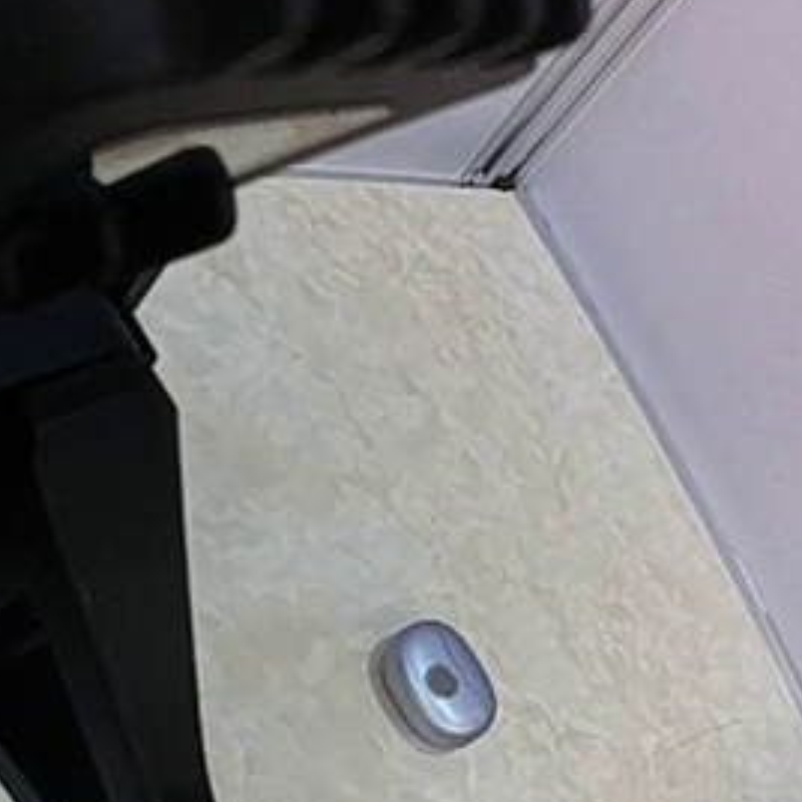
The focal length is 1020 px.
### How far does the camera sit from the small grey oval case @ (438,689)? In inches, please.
approximately 18.1 inches

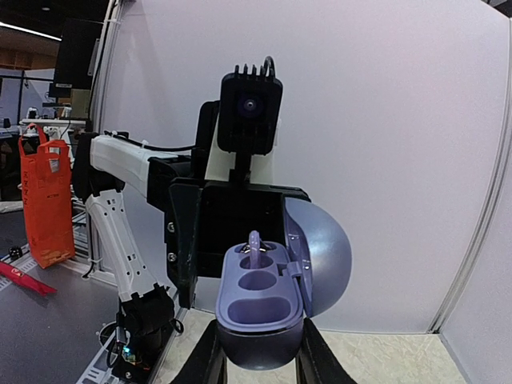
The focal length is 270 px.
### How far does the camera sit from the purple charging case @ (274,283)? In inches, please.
approximately 3.5 inches

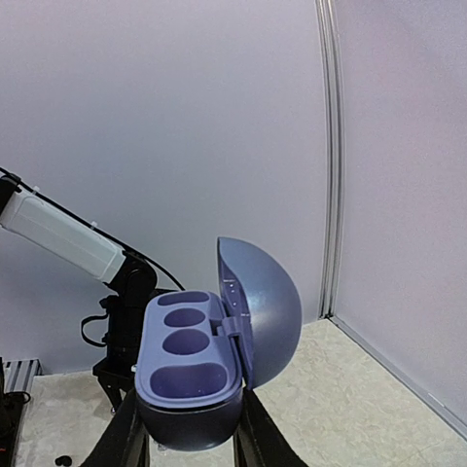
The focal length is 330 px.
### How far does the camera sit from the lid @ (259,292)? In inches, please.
approximately 3.6 inches

